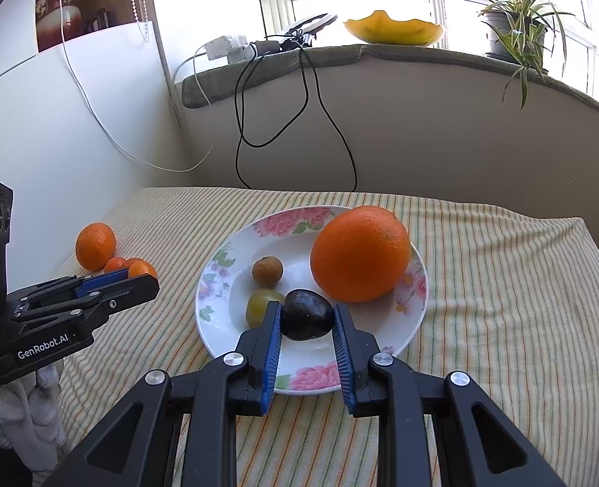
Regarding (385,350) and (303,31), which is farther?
(303,31)

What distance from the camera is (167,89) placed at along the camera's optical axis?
1.592 feet

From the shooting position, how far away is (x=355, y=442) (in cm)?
11.7

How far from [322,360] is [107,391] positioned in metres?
0.193

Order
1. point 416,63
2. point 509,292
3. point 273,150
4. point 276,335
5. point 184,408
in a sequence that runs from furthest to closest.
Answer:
point 273,150 > point 416,63 > point 509,292 > point 276,335 > point 184,408

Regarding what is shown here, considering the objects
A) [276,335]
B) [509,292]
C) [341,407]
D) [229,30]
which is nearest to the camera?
[276,335]

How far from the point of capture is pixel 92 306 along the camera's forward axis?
102 millimetres

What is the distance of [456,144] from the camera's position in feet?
1.219

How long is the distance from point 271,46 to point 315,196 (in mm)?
404

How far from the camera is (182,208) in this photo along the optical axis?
14.23 inches

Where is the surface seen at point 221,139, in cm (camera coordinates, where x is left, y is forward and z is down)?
(17.7, 53.4, -23.5)

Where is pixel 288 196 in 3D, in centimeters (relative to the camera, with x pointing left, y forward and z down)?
(1.5, 33.2, -6.1)

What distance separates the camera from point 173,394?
0.063 m

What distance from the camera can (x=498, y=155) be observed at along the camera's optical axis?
34.6 centimetres

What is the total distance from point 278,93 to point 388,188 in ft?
0.929

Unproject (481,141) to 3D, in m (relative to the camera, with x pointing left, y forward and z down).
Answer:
(-0.320, 0.347, -0.182)

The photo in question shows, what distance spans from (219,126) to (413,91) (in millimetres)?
403

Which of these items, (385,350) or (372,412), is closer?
(372,412)

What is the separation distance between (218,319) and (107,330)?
0.493ft

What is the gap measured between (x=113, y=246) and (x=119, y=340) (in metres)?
0.166

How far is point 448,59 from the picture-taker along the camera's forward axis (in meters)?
0.283

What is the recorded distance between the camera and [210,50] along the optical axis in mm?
453

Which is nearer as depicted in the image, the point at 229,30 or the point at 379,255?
the point at 379,255
